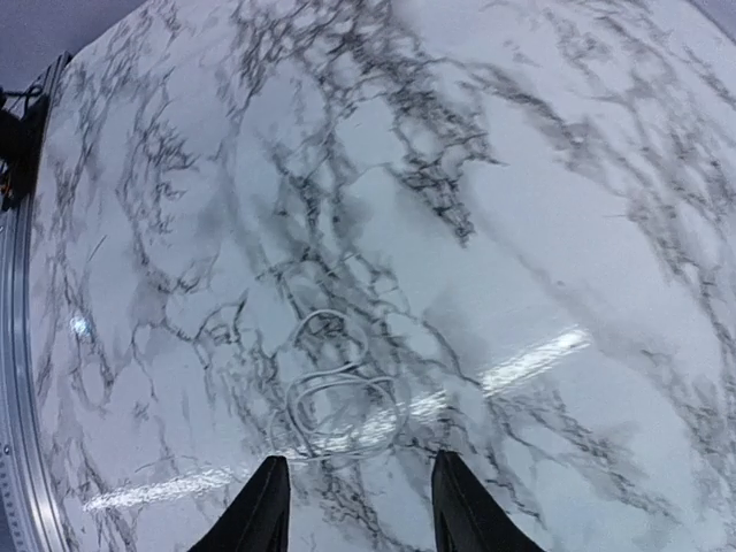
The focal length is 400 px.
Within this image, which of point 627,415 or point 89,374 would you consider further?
point 89,374

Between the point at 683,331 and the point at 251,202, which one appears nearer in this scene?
the point at 683,331

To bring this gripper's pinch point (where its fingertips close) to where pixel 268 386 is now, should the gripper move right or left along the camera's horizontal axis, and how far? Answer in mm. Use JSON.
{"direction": "left", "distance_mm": 52}

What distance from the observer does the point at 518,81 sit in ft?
0.76

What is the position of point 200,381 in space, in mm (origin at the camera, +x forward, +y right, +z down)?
(228, -98, 67)

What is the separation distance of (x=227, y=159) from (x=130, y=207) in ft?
0.33

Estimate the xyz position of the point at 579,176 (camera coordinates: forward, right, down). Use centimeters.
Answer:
(20.4, 12.9, -5.7)

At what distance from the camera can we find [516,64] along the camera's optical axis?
0.24 meters

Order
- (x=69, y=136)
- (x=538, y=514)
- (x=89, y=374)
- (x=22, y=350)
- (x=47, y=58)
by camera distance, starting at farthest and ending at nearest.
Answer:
1. (x=47, y=58)
2. (x=69, y=136)
3. (x=22, y=350)
4. (x=89, y=374)
5. (x=538, y=514)

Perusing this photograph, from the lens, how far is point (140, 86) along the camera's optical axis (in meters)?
0.35

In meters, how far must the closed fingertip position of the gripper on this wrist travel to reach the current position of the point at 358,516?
0.12

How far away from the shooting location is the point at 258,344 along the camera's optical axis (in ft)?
0.74

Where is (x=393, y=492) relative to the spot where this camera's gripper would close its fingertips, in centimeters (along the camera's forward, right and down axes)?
(8.9, 1.7, 6.1)

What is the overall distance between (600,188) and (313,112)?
0.646 feet

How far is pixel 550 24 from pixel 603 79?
66mm

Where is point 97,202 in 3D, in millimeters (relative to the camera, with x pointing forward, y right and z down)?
(309, -241, -65)

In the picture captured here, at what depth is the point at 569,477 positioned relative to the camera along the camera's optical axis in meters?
0.16

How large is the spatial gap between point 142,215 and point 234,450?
0.20 metres

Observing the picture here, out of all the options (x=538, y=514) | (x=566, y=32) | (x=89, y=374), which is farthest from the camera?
(x=89, y=374)

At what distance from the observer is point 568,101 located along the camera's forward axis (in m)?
0.22

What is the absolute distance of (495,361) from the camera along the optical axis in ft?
0.62

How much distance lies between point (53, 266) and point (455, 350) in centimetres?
36.4

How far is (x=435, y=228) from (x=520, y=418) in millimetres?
111

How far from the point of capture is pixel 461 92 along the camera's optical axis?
0.24 metres

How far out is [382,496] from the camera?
0.18m

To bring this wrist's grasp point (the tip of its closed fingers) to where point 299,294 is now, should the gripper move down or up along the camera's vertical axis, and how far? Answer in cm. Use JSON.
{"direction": "up", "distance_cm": 3.9}

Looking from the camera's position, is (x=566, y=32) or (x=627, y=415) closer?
(x=627, y=415)
